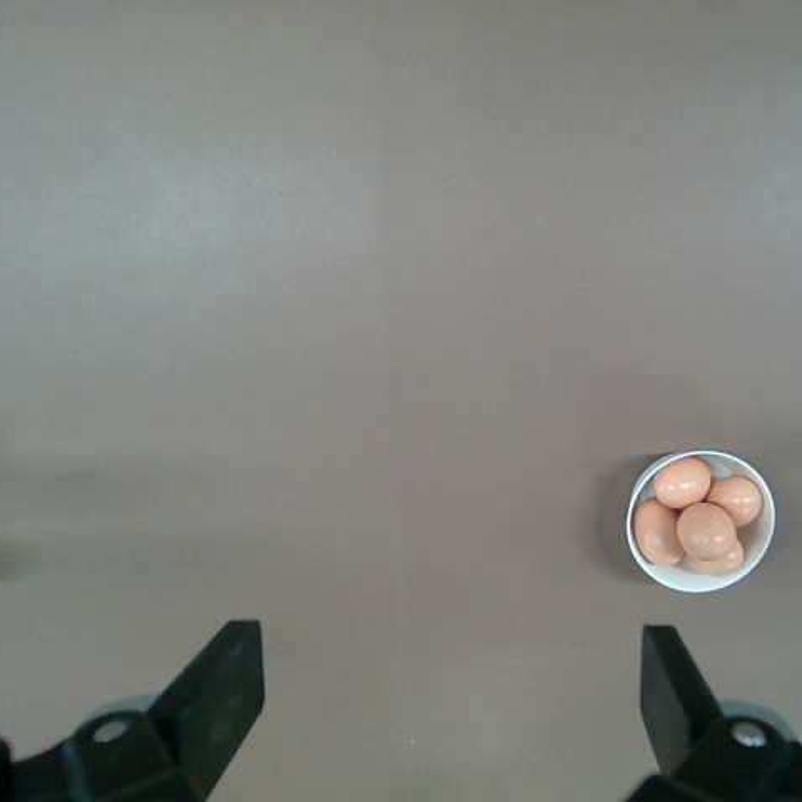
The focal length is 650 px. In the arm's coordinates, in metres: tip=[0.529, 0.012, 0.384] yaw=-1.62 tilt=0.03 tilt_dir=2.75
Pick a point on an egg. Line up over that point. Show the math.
Egg: at (654, 518)
Spot straight below the gripper: (487, 409)
Error right in the picture: about 0.132 m
Error up in the picture: about -0.084 m
Picture right, in the arm's axes = (cos(yaw), sin(yaw)) = (cos(-1.62), sin(-1.62)) = (-0.049, -0.999)
Picture up, in the arm's axes = (-sin(yaw), cos(yaw)) = (0.999, -0.049)
Move = error right * picture right + error up * picture up = 0.132 * (-0.049, -0.999) + (-0.084) * (0.999, -0.049) = (-0.090, -0.128) m
New position = tip + move = (0.529, 0.012) + (-0.090, -0.128) = (0.439, -0.116) m
Length of the move = sqrt((-0.090)^2 + (-0.128)^2) = 0.156 m
Lined up before the move (within 0.02 m)? 0.156 >= 0.02, so no
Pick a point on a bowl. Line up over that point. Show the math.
Bowl: at (757, 533)
Spot straight below the gripper: (487, 409)
Error right in the picture: about 0.218 m
Error up in the picture: about -0.099 m
Picture right, in the arm's axes = (cos(yaw), sin(yaw)) = (cos(-1.62), sin(-1.62)) = (-0.049, -0.999)
Picture up, in the arm's axes = (-sin(yaw), cos(yaw)) = (0.999, -0.049)
Move = error right * picture right + error up * picture up = 0.218 * (-0.049, -0.999) + (-0.099) * (0.999, -0.049) = (-0.110, -0.213) m
New position = tip + move = (0.529, 0.012) + (-0.110, -0.213) = (0.419, -0.201) m
Length of the move = sqrt((-0.110)^2 + (-0.213)^2) = 0.240 m
Lined up before the move (within 0.02 m)? 0.240 >= 0.02, so no
